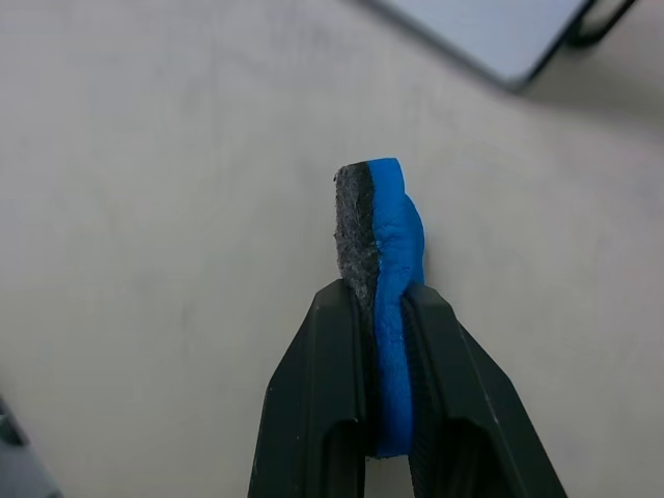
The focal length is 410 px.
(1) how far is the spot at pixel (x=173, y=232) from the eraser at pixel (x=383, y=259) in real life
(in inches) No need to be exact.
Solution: 3 in
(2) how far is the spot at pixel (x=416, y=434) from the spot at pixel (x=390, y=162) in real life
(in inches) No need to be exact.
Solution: 3 in
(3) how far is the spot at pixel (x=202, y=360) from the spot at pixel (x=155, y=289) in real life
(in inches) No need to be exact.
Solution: 1 in
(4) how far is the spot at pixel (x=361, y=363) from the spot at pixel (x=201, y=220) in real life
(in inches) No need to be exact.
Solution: 3 in
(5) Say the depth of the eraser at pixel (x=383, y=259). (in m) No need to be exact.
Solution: 0.09 m
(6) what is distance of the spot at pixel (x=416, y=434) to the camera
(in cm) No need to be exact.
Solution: 7 cm
